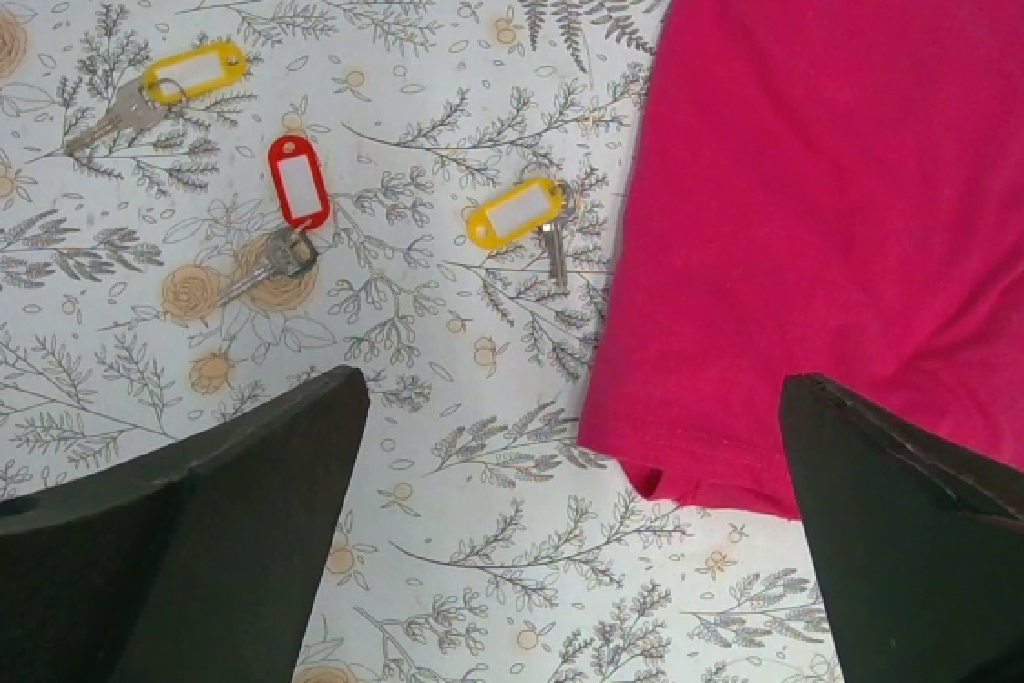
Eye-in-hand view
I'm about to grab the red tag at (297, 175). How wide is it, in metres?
0.02 metres.
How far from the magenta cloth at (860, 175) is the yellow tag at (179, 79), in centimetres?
33 centimetres.
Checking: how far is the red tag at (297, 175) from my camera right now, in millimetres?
340 millimetres.
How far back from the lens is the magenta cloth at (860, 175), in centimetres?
34 centimetres.
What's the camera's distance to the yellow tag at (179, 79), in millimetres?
342 millimetres.
